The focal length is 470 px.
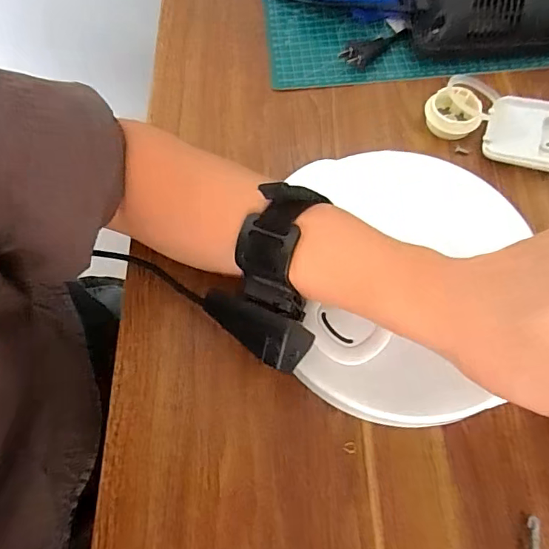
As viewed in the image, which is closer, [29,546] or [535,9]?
[29,546]

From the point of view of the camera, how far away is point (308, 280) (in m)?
0.264

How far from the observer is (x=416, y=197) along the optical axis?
37.7 cm

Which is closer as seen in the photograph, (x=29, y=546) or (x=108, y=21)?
(x=29, y=546)

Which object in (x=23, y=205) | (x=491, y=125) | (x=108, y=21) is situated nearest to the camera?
(x=23, y=205)

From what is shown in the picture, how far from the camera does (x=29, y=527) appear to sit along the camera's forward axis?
0.273 m

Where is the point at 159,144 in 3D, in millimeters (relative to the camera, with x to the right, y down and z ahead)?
(-76, -87, 304)

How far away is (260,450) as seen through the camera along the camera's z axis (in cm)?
32.4

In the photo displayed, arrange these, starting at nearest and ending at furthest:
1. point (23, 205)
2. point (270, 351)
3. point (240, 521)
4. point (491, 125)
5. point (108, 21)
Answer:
1. point (23, 205)
2. point (270, 351)
3. point (240, 521)
4. point (491, 125)
5. point (108, 21)

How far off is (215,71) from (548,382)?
0.377 metres

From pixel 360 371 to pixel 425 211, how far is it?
0.473ft

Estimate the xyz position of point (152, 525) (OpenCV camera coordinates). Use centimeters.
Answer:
(-7.5, 15.2, 30.9)

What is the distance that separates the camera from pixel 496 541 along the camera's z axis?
30.6cm

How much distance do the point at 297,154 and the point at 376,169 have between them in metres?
0.077

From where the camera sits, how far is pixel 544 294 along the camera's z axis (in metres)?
0.195

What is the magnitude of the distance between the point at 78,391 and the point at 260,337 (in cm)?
20.7

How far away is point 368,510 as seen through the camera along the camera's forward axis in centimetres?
31.2

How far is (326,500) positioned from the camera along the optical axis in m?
0.314

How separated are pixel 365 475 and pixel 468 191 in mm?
220

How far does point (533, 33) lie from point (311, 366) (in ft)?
1.223

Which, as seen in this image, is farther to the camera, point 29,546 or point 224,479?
point 224,479

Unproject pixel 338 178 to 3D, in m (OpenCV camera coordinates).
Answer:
(0.053, -0.080, 0.385)

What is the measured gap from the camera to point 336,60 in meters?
0.434
